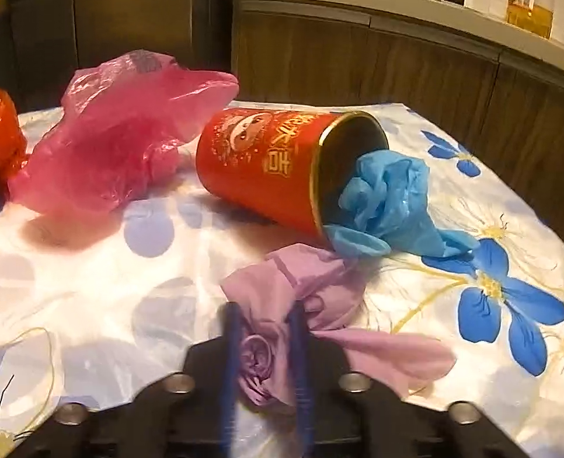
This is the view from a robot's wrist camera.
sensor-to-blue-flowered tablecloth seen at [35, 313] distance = 129 mm
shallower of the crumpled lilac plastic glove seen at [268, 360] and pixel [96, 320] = the crumpled lilac plastic glove seen at [268, 360]
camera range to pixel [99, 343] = 125 mm
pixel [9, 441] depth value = 83 mm
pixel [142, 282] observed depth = 153 mm
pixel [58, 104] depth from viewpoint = 874 mm
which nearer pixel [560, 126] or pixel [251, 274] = pixel [251, 274]
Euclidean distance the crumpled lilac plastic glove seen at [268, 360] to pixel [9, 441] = 101 mm
